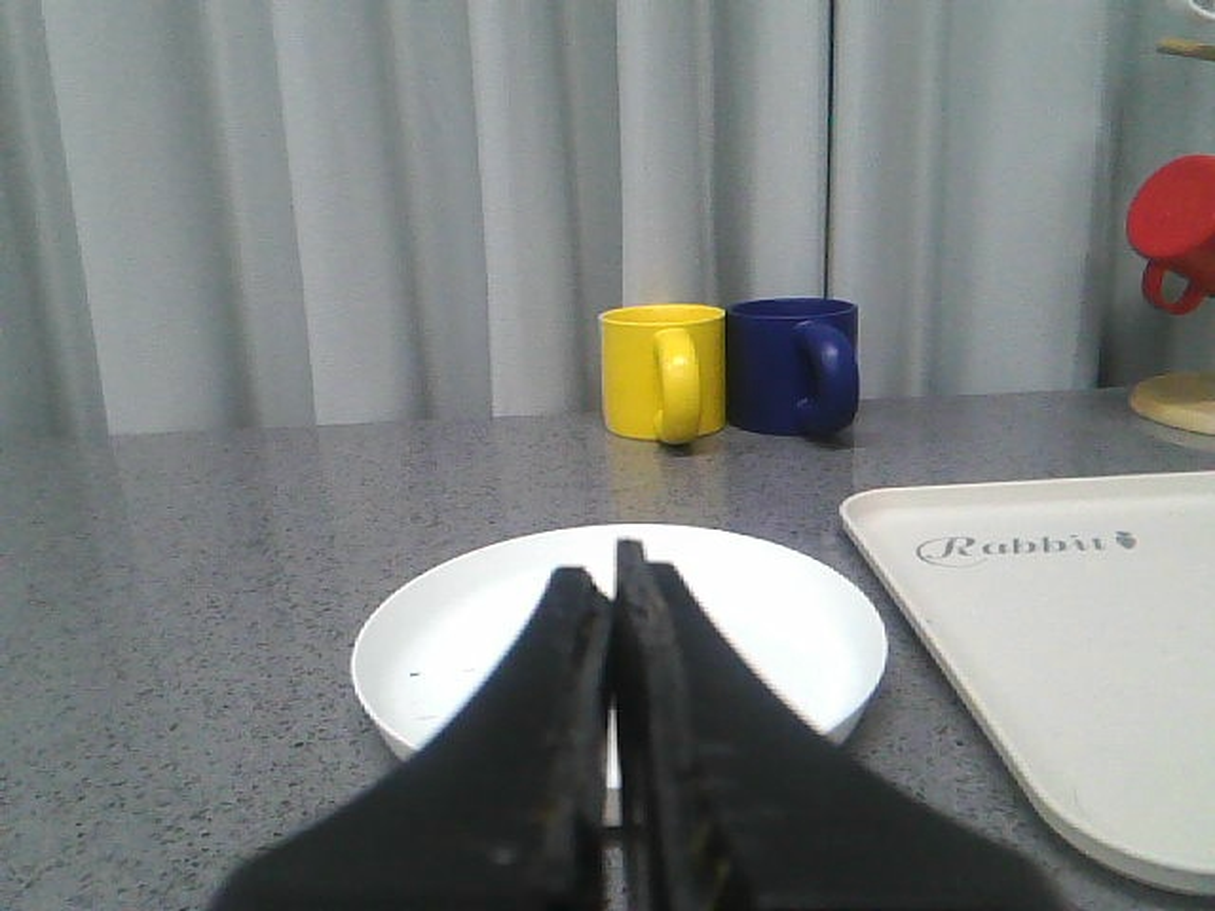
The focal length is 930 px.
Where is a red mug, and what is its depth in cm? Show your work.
Position in the image: (1170, 219)
Edge pixels: (1170, 162), (1170, 312)
Size in the image = 312 − 162 = 150 px
Actual size ≈ 9.3 cm
Distance = focal length × actual size / size in the image = 930 × 9.3 / 150 = 57.7 cm
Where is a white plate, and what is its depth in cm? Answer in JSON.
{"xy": [794, 617], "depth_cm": 36.7}
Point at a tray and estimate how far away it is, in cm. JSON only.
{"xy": [1056, 596], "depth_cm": 37.4}
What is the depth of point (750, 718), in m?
0.080
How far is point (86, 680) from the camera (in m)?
0.356
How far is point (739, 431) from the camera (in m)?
0.643
